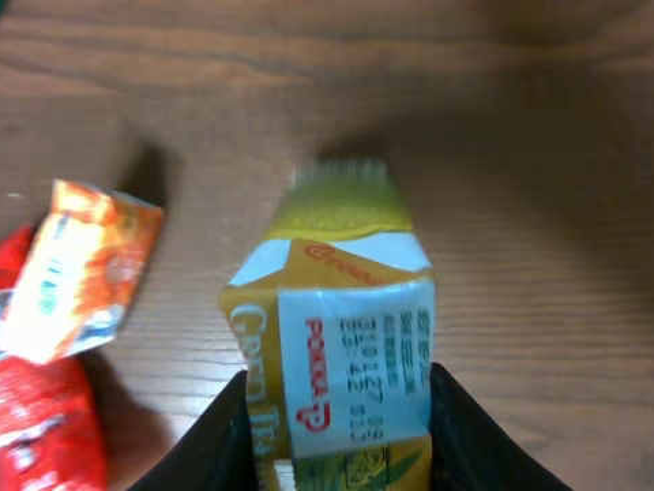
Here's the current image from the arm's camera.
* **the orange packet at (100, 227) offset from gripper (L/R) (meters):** left: 0.093
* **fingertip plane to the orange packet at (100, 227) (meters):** 0.091
